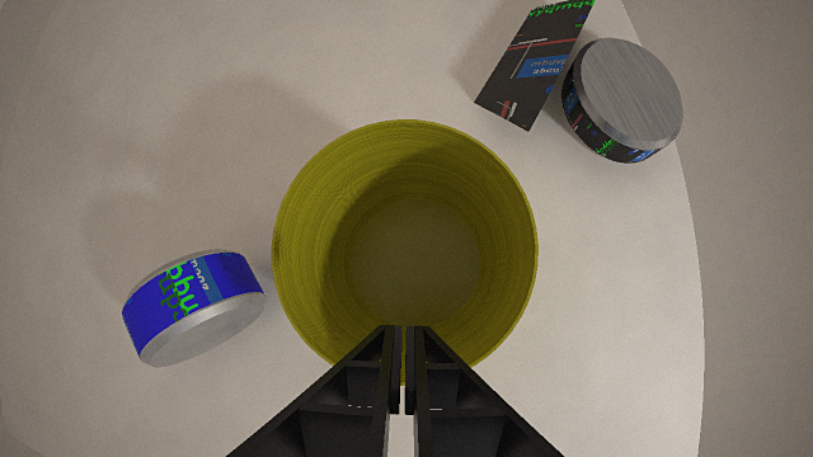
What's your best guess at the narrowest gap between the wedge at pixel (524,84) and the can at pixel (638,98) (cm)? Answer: 0.5
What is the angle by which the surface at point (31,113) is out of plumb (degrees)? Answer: 90
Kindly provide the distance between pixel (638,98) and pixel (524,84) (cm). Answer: 7.6
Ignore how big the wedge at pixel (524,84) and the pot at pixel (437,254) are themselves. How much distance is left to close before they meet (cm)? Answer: 6.7
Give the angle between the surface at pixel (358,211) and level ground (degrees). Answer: 80
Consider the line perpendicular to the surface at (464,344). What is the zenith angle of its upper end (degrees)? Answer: 84
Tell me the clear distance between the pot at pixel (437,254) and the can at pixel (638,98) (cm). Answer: 9.1
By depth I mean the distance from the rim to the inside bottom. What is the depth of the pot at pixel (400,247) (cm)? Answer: 8.5
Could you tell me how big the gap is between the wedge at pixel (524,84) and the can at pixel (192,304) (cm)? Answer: 17.6
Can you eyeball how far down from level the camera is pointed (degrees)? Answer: 80
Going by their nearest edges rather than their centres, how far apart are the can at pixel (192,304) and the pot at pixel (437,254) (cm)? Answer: 3.7
